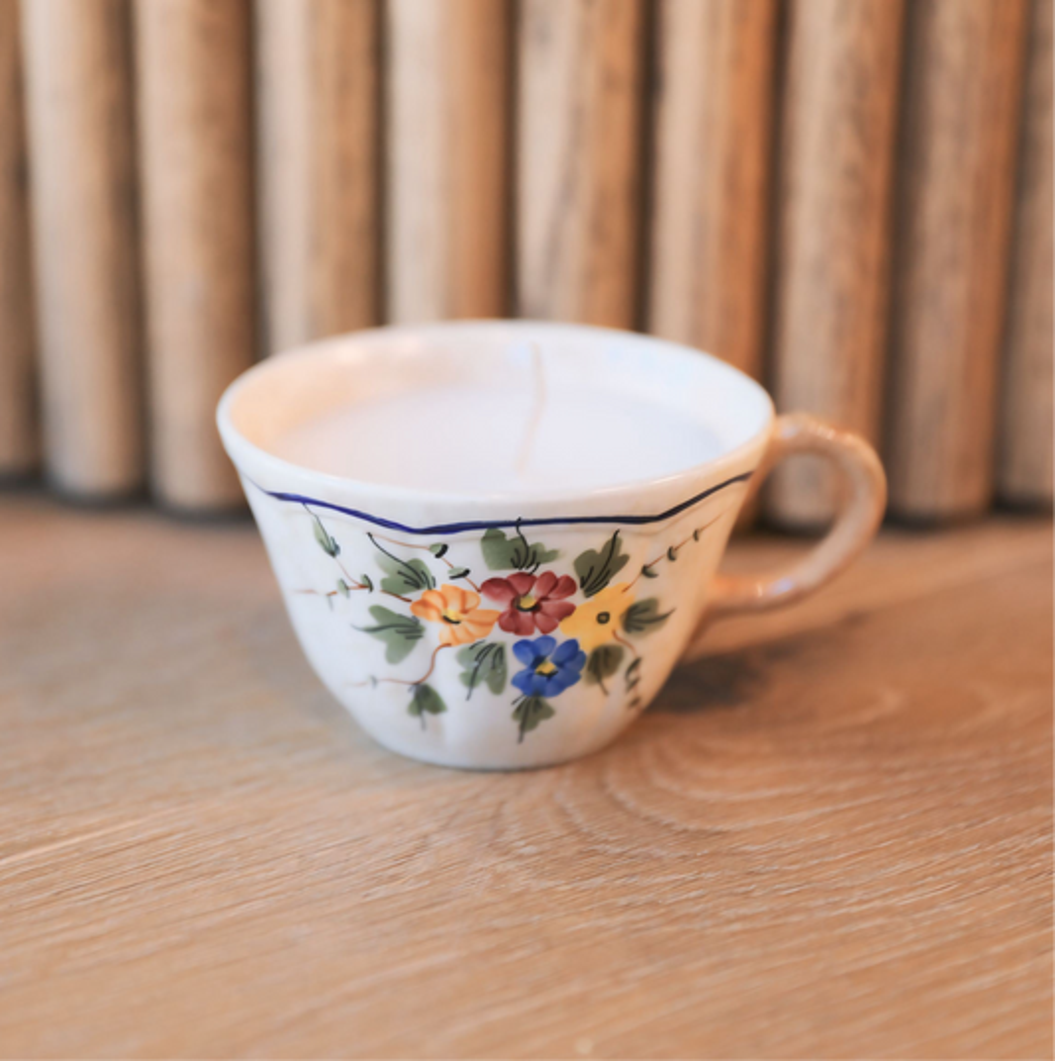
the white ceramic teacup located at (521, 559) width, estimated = 105mm
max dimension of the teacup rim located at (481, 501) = 90mm
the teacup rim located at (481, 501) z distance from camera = 342mm
